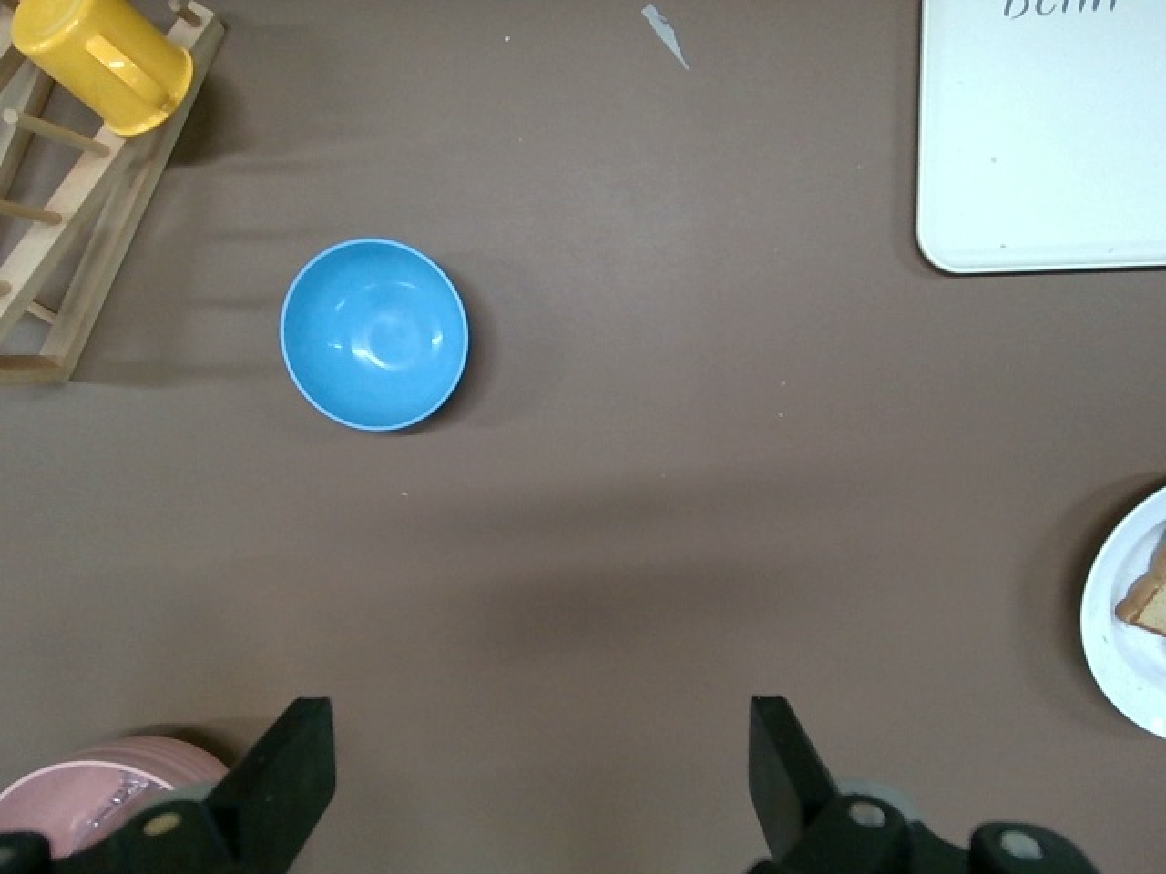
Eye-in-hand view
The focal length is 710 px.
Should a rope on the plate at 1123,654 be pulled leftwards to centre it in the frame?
yes
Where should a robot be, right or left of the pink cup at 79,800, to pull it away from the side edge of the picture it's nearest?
right
